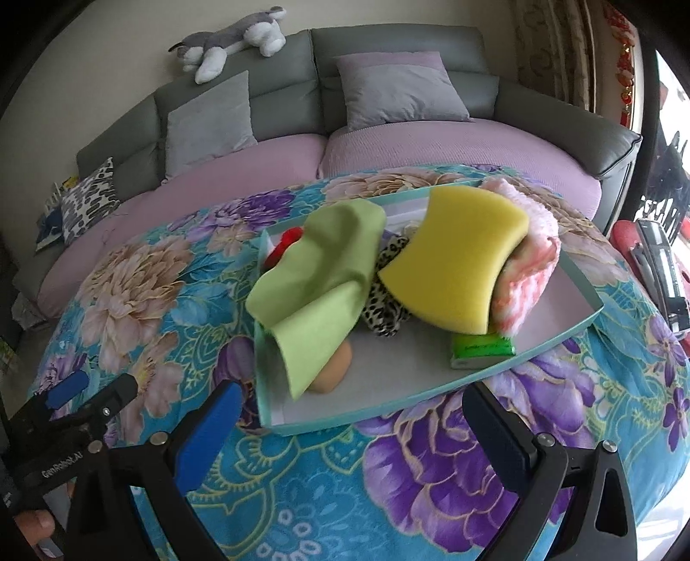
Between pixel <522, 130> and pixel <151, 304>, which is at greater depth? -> pixel <522, 130>
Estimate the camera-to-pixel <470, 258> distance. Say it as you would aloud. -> six inches
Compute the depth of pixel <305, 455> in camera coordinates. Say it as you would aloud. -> six inches
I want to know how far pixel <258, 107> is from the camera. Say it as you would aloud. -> thirty inches
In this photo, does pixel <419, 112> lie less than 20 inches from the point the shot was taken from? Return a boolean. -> false
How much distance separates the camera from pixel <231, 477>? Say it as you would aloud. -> six inches
